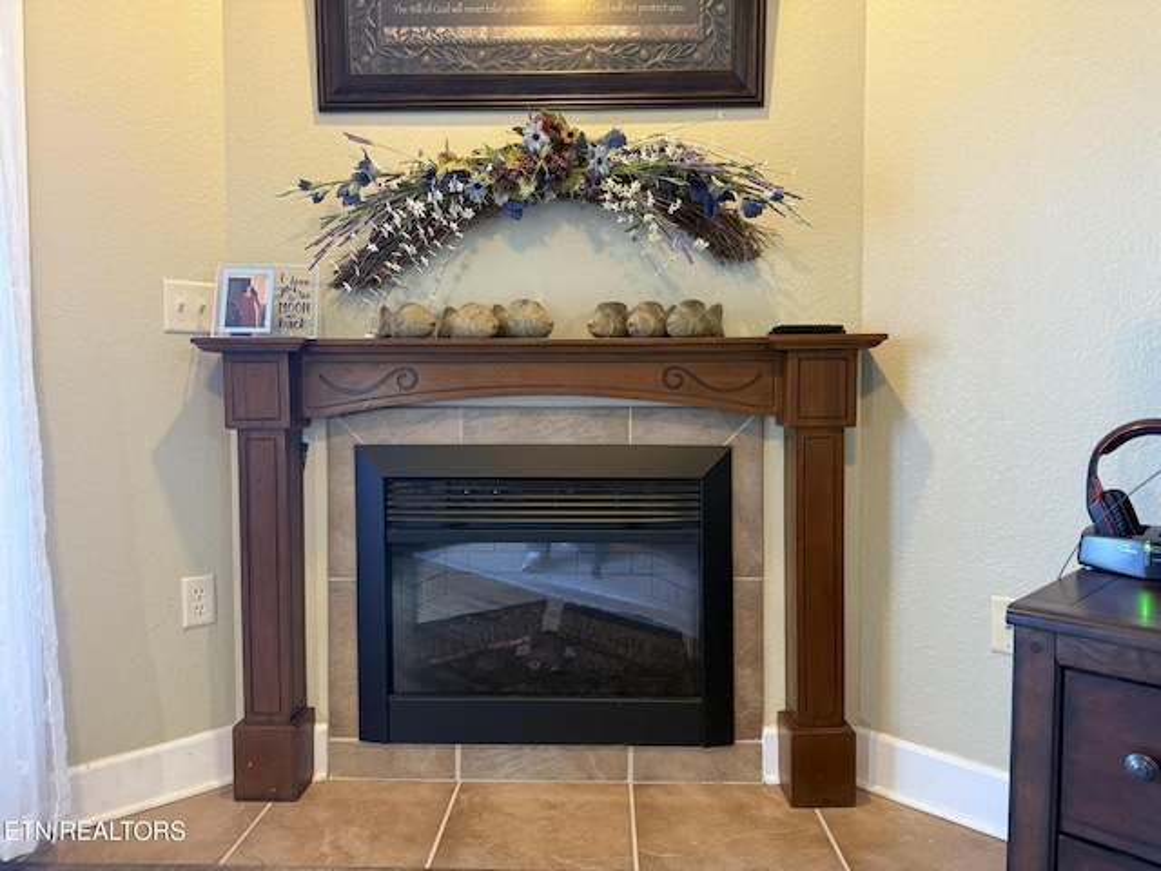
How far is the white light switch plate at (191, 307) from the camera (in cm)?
188.2
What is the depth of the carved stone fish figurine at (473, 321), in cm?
182.8
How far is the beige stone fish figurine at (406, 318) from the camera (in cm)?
185.1
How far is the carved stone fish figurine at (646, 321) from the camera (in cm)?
180.6
